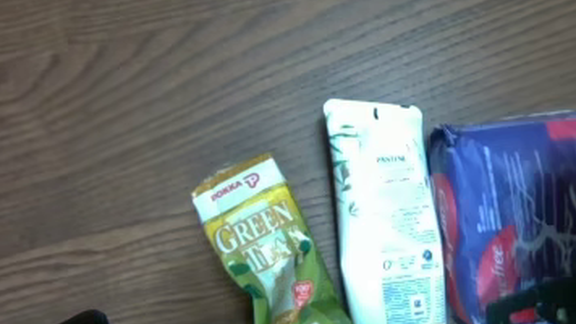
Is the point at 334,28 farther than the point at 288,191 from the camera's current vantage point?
Yes

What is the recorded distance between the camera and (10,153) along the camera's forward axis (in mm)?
367

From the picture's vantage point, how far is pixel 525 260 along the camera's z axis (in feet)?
0.930

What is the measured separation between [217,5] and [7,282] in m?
0.219

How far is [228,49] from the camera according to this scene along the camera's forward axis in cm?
36.9

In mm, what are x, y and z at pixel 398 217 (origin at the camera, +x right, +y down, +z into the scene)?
(68, 34, 313)

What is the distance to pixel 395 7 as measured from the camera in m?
0.367

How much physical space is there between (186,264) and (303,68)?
150 millimetres

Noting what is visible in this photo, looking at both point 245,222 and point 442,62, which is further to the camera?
point 442,62

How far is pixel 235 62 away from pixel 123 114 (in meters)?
0.080

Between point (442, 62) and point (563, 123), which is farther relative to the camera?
point (442, 62)

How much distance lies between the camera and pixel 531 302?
243 millimetres

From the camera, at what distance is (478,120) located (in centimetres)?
35.4

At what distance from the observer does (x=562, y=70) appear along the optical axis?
1.166ft

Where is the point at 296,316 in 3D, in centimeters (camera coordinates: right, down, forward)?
(0.6, 8.4, 29.1)

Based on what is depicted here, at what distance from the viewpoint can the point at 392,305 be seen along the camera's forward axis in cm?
30.4

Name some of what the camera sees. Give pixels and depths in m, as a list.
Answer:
- green sachet [274,274]: 0.303 m
- white tube [387,251]: 0.311 m

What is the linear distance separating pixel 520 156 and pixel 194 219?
20.8 centimetres
